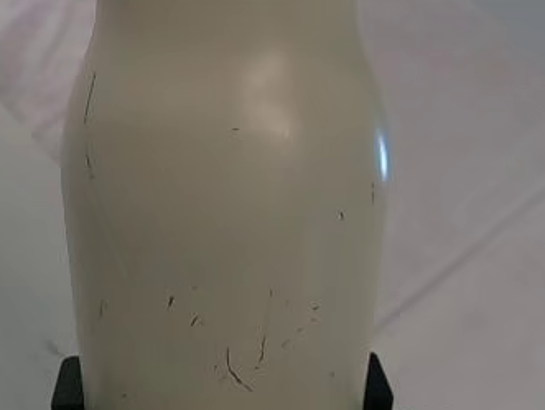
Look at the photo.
Q1. quick q: the spot at (484, 269) under 23 centimeters from the cam?
A1. nope

Q2. Who's closer to the camera, the spot at (10, 224) or the spot at (185, 201)?
A2. the spot at (185, 201)

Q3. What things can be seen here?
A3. A scuffed cream bottle-like object, two black gripper tips, a pale cloth-like background

Q4. What's the camera's distance to the bottle @ (229, 239)?
A4. around 11.6 centimeters

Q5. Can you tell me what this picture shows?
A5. A close-up of a smooth, cream-coloured, bottle-like object with dark scuffs and scratches, in front of a pale, pinkish-white background, with two black gripper tips at the bottom.

Q6. Which one is closer to the lens, the spot at (511, 399) or the spot at (282, 264), in this image?
A6. the spot at (282, 264)

